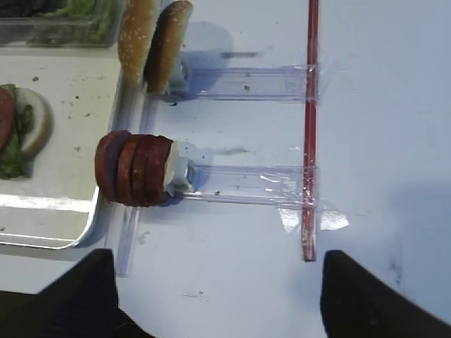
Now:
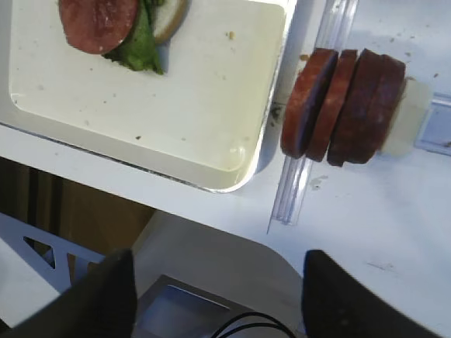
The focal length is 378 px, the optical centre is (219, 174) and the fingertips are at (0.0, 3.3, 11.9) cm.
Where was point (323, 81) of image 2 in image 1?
[120, 145]
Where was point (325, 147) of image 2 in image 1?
[127, 183]
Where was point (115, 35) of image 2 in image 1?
out of view
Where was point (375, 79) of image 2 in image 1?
[151, 142]
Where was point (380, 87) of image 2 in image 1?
[154, 145]
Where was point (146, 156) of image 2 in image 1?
[6, 239]
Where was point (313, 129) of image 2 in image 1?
[117, 171]
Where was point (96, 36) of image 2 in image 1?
out of view
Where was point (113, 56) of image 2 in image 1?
out of view
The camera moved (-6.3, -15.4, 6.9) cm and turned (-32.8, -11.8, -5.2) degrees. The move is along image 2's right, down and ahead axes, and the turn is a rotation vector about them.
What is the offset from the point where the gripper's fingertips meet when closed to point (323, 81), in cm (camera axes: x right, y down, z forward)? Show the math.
Match in image 1: (120, 145)
Lens distortion: small
Without the rotation = (120, 145) rotated by (32.8, 11.8, 5.2) degrees = (203, -115)
Parallax in y = -115 - 81 = -196 px
Pixels from centre = -115 - 174 = -289 px
Depth = (focal length · move down - pixels from centre · move ahead) / parallax = (378 · (-15.4) - (-289) · 6.9) / (-196) = (-5821.2 - (-1994.1)) / (-196) = -3827.1 / (-196) = 19.5 cm
Right of the camera = (x - centre x) · depth / focal length = (323 - 219) · 19.5 / 378 = 5.4 cm
Down from the camera = (y - centre y) · depth / focal length = (81 - 174) · 19.5 / 378 = -4.8 cm
From the fingertips = (right, down, depth) - fingertips = (5.4, -4.8, 19.5) - (0.0, 3.3, 11.9) = (5.4, -8.1, 7.6) cm
Between the fingers? no
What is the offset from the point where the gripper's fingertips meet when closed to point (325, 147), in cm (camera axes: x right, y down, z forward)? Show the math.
Match in image 1: (127, 183)
Lens distortion: small
Without the rotation = (127, 183) rotated by (32.8, 11.8, 5.2) degrees = (210, -61)
Parallax in y = -61 - 147 = -208 px
Pixels from centre = -61 - 174 = -235 px
Depth = (focal length · move down - pixels from centre · move ahead) / parallax = (378 · (-15.4) - (-235) · 6.9) / (-208) = (-5821.2 - (-1621.5)) / (-208) = -4199.7 / (-208) = 20.2 cm
Right of the camera = (x - centre x) · depth / focal length = (325 - 219) · 20.2 / 378 = 5.7 cm
Down from the camera = (y - centre y) · depth / focal length = (147 - 174) · 20.2 / 378 = -1.4 cm
From the fingertips = (right, down, depth) - fingertips = (5.7, -1.4, 20.2) - (0.0, 3.3, 11.9) = (5.7, -4.7, 8.3) cm
Between the fingers? no
